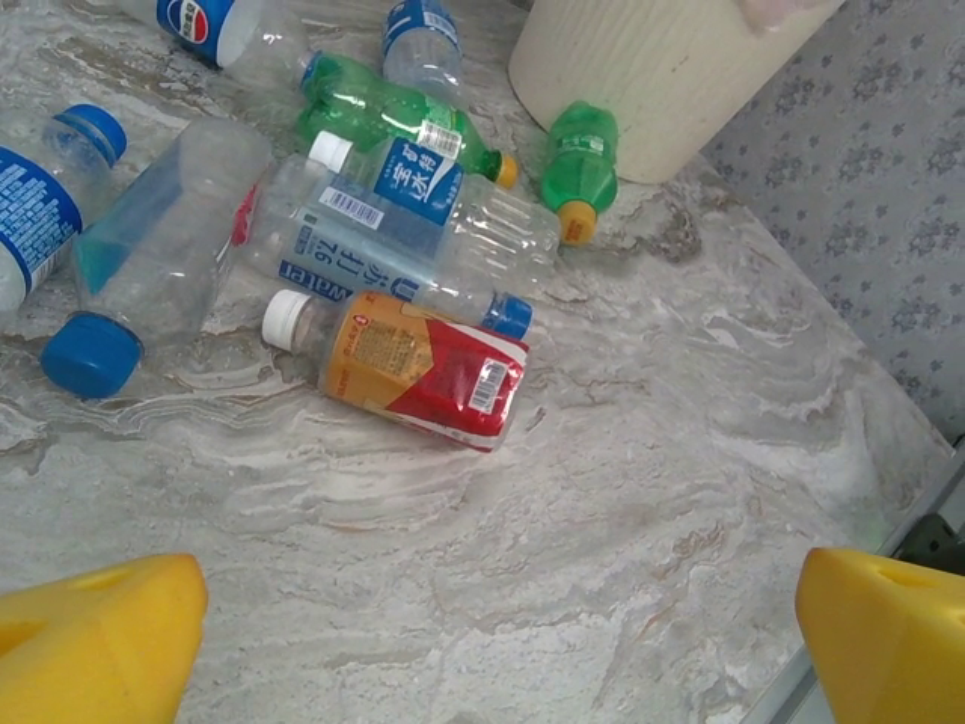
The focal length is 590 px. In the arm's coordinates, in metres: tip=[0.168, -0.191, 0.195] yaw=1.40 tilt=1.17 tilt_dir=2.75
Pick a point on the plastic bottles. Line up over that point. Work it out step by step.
Plastic bottles: at (407, 227)
Spot straight below the gripper: below the image
Gap right in the image ≈ 0.008 m
Gap up in the image ≈ 0.230 m
Image right, in the arm's axes = (cos(yaw), sin(yaw)) = (cos(1.40), sin(1.40)) = (0.170, 0.985)
Image up, in the arm's axes = (-sin(yaw), cos(yaw)) = (-0.985, 0.170)
Move = gap right · image right + gap up · image up = 0.008 · (0.170, 0.985) + 0.230 · (-0.985, 0.170) = (-0.225, 0.047) m
Goal = tip + move = (0.168, -0.191) + (-0.225, 0.047) = (-0.057, -0.144) m
Length of the move = √((-0.225)² + 0.047²) = 0.230 m
Lined up before moving (within 0.02 m)? 0.230 ≥ 0.02, so no
